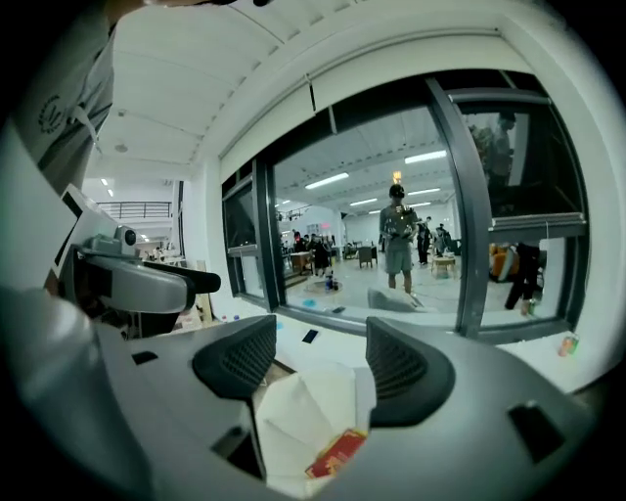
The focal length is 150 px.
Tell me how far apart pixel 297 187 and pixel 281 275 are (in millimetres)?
3205

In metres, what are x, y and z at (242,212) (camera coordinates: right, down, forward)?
(-0.974, -0.442, 1.724)

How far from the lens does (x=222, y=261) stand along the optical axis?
6.125ft

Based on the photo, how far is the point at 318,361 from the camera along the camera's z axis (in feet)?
2.465

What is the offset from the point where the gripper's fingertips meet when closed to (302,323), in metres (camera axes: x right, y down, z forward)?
(-0.131, 0.607, 1.084)

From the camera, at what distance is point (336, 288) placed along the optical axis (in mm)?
1872

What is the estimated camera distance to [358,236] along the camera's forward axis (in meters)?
4.997

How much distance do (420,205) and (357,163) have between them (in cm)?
293.0

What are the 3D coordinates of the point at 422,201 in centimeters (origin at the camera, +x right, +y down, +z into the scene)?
(353.4, -158.8, 431.0)

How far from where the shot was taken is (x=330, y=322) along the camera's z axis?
3.646 feet

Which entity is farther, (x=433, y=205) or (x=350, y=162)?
(x=433, y=205)

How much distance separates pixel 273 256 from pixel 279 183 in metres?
3.066

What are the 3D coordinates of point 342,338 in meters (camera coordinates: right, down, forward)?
(0.170, 0.640, 0.936)

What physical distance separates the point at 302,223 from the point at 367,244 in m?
2.269

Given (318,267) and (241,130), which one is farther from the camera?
(318,267)

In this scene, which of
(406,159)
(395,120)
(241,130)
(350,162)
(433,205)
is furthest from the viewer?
(433,205)

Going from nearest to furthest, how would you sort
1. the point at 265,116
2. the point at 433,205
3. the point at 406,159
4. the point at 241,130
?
1. the point at 265,116
2. the point at 241,130
3. the point at 406,159
4. the point at 433,205

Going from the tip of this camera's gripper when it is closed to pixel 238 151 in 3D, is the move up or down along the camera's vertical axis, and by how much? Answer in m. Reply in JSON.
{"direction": "up", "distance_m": 1.242}

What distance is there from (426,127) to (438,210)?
10.808 feet

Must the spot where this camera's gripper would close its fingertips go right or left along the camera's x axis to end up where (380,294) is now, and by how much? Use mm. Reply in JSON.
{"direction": "right", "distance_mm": 625}

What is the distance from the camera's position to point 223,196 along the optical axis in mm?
1859

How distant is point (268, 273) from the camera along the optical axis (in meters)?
1.439

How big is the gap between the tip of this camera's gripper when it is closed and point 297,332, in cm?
115.7

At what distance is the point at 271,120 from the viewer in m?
1.133

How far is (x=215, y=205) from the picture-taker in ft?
5.919

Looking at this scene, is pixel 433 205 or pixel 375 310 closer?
pixel 375 310

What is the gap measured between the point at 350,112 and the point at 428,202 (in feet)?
15.492
